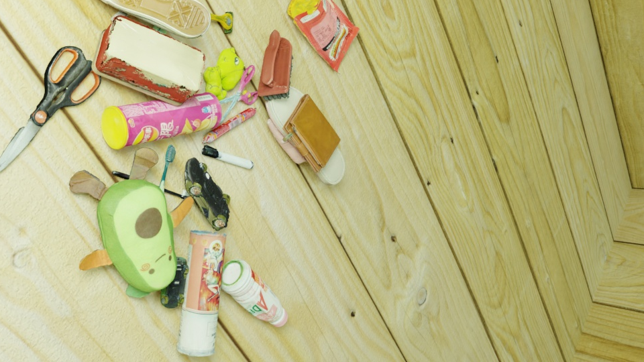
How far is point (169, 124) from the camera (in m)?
1.02
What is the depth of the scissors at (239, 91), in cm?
119.1
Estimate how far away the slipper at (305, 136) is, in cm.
131.6
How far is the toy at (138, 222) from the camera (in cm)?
101.1
